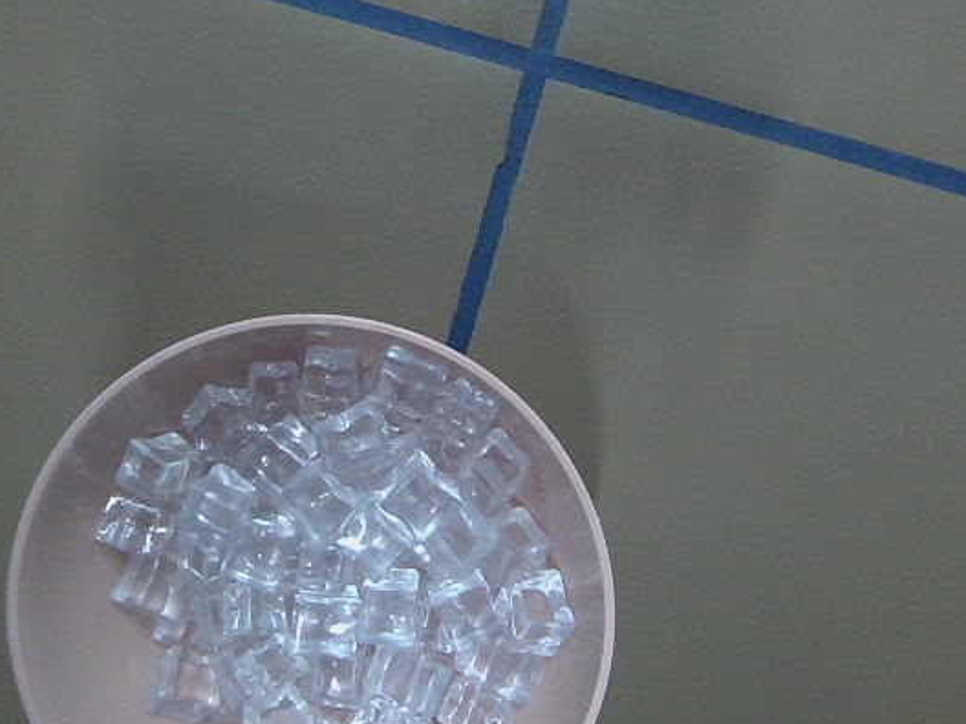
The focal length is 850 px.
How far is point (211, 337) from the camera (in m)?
0.278
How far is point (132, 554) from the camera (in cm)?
33.0
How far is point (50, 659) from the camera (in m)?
0.296
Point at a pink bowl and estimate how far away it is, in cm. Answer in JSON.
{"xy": [81, 653], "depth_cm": 31.3}
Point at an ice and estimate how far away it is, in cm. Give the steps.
Position in the image: (161, 463)
Edge pixels: (143, 499), (176, 434)
Span in the image = sqrt((176 - 143)^2 + (499 - 434)^2) = 73 px
Real span: about 2.7 cm
Depth = focal length * real span / span in the image = 850 * 2.7 / 73 = 31.4 cm
